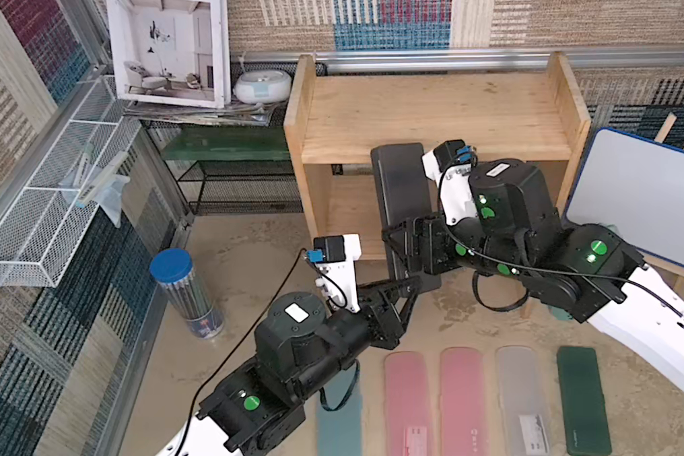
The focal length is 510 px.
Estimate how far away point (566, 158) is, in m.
0.71
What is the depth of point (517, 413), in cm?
89.6
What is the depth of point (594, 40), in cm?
96.0
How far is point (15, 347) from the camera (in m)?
0.74
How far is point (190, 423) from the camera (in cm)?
49.3
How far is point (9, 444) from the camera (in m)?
0.73
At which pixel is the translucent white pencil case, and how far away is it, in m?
(525, 413), 0.896 m
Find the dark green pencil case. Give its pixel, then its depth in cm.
(584, 401), 91.7 cm
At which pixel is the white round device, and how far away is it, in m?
(260, 86), 0.876 m
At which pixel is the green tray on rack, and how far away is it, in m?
(191, 143), 1.010 m
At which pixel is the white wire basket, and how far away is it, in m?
(37, 240), 0.720 m
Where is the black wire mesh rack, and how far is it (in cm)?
(209, 186), 119.5 cm
